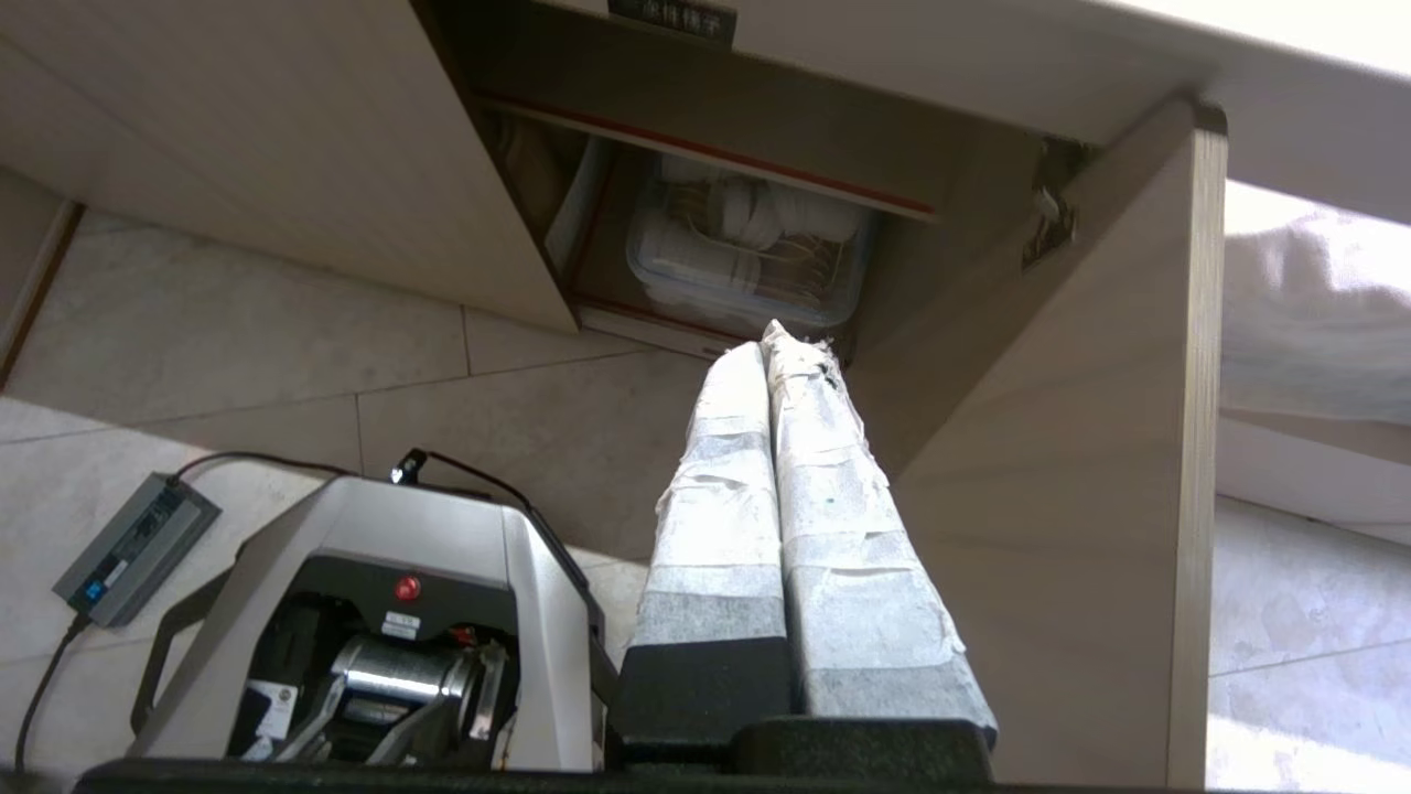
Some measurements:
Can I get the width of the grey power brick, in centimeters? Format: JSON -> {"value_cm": 11.3}
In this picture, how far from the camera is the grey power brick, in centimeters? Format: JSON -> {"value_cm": 105.5}
